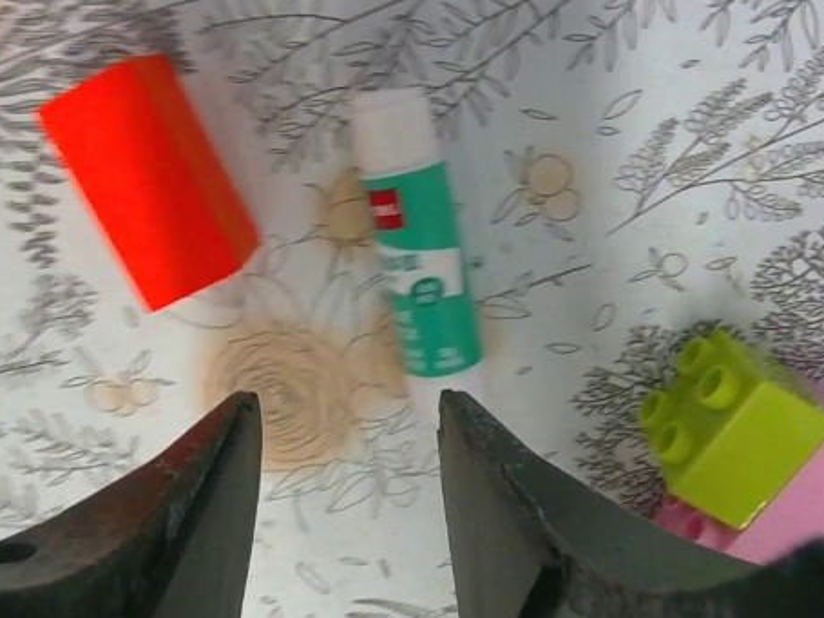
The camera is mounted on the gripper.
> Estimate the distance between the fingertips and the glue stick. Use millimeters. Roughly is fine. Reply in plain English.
The distance separating the glue stick from the fingertips is 40 millimetres.
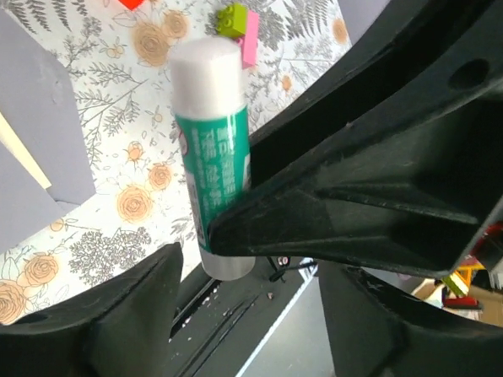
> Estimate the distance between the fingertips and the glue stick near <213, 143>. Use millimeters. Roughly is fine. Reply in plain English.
The distance separating the glue stick near <213, 143> from the fingertips is 68 millimetres.
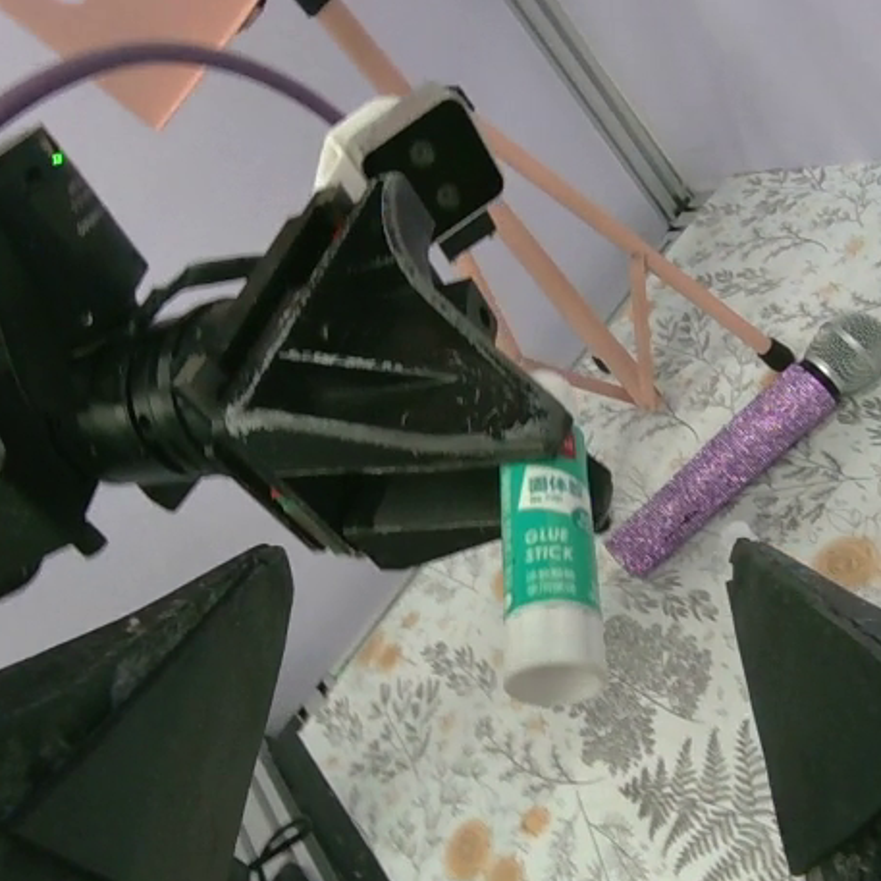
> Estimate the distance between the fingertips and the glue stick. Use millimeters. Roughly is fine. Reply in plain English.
The distance separating the glue stick from the fingertips is 15 millimetres.
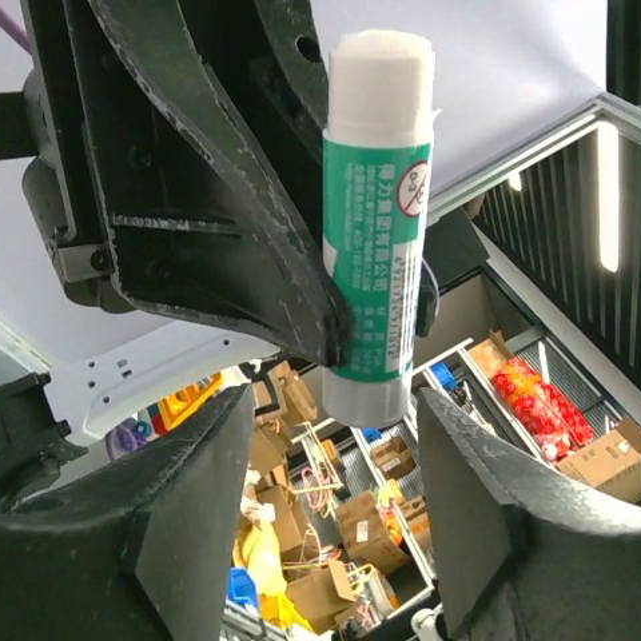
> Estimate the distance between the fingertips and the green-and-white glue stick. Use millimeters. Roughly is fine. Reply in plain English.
The distance separating the green-and-white glue stick from the fingertips is 64 millimetres.
